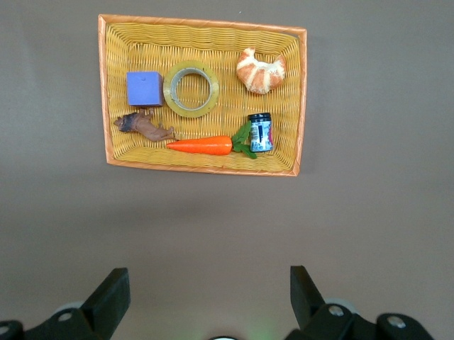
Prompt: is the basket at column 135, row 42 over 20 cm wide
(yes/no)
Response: Yes.

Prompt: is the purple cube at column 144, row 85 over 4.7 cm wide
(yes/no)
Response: Yes.

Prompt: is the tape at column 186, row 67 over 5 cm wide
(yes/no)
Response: Yes.

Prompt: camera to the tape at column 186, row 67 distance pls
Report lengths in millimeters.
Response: 536 mm.

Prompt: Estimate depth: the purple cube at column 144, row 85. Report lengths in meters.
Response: 0.53 m.

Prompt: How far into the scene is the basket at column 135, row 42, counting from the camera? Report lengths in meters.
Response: 0.56 m.

